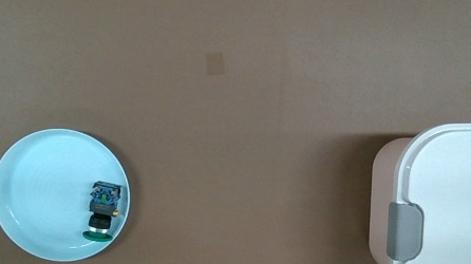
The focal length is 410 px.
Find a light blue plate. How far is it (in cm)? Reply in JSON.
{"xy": [46, 173], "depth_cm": 56.6}
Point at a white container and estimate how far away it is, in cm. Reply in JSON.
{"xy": [469, 205], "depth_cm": 44.8}
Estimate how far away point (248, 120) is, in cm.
57.4
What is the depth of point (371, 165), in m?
0.591
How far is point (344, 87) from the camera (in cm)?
57.4
